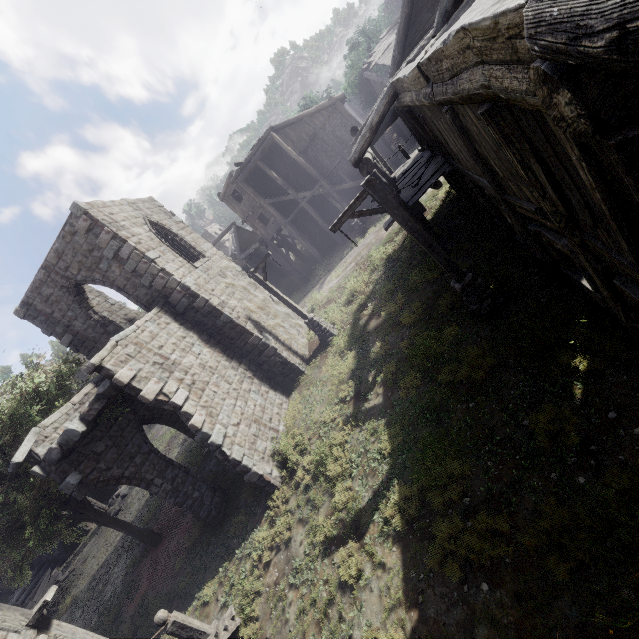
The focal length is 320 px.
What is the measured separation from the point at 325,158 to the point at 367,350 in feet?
69.1

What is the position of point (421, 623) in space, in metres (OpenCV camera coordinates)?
(1.67, 4.95, 5.21)

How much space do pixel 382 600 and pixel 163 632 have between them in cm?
774

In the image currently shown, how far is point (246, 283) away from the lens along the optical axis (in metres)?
18.0

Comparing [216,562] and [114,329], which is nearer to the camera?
[216,562]

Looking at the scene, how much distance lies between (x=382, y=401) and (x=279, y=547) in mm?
5120

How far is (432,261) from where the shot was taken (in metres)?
13.1

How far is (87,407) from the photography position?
9562mm

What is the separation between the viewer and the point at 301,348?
54.6 feet

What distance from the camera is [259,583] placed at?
28.1 feet

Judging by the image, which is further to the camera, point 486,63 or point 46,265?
point 46,265

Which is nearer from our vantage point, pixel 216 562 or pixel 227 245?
pixel 216 562

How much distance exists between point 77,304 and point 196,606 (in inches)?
472

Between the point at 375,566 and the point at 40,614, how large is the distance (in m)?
7.84

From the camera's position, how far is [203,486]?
12320 millimetres

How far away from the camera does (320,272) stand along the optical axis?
2678cm

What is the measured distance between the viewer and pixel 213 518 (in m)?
11.8

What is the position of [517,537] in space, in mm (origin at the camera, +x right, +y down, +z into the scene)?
(2920, 3214, 4707)

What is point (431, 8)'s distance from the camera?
1184cm

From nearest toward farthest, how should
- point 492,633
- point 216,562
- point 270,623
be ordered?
point 492,633, point 270,623, point 216,562

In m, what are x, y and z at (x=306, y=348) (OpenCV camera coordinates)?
(-0.72, 1.58, 17.09)

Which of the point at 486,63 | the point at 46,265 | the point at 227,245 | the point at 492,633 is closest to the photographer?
the point at 486,63

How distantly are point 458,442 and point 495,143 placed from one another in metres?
5.66
